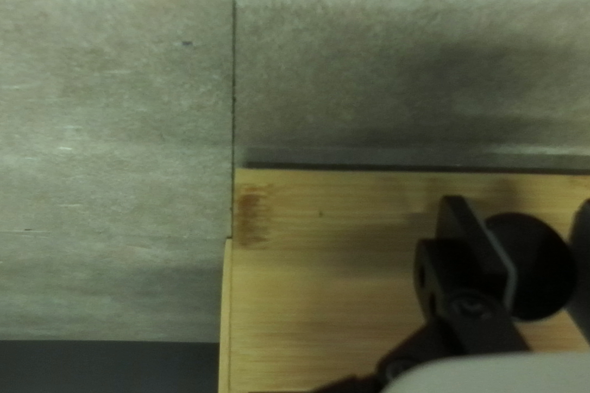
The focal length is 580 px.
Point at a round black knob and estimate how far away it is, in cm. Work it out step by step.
Pixel: (538, 270)
Edge pixels: (522, 214), (550, 315)
Size in pixels = √((550 - 522)² + (315 - 214)²) = 105 px
True size ≈ 2.9 cm
Distance from the camera = focal length × true size / size in pixels = 580 × 2.9 / 105 = 16.0 cm
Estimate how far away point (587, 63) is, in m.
0.15
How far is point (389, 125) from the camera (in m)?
0.18
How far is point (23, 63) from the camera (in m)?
0.15
